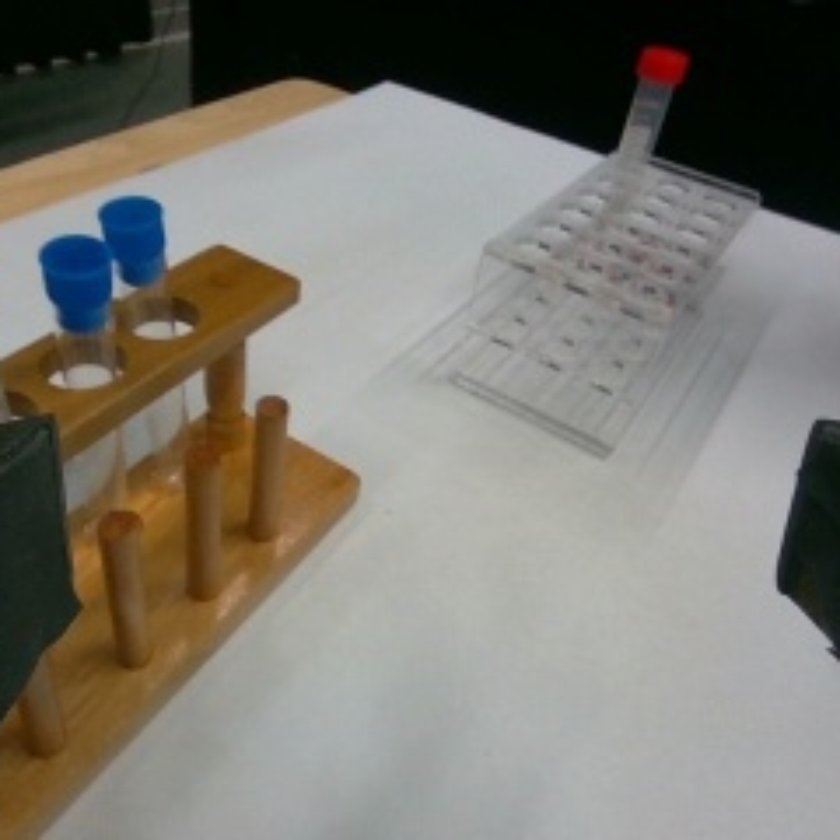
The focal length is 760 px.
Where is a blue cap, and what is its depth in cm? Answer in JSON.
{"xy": [71, 253], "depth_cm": 17.6}
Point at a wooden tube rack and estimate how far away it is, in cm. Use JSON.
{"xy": [232, 292], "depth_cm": 23.7}
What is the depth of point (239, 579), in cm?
24.2
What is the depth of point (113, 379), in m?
0.200
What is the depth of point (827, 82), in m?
0.796
